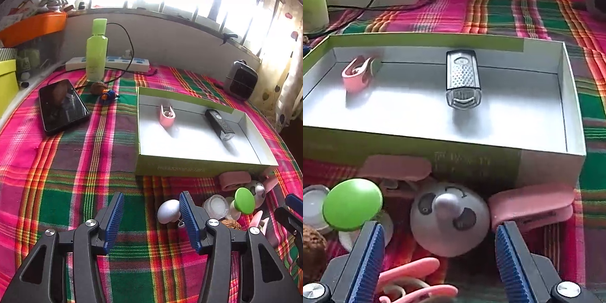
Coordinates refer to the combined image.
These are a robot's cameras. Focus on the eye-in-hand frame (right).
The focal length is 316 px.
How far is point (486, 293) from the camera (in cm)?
14.8
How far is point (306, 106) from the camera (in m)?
0.275
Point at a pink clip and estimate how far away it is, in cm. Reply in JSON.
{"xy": [356, 73], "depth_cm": 27.5}
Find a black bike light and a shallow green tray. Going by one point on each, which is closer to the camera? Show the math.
Black bike light: pixel (460, 77), depth ≈ 24.4 cm
Shallow green tray: pixel (420, 149), depth ≈ 18.5 cm
Depths: 18.5 < 24.4
Answer: shallow green tray
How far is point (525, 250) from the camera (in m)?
0.095
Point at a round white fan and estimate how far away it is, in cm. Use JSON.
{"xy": [450, 216], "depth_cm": 16.1}
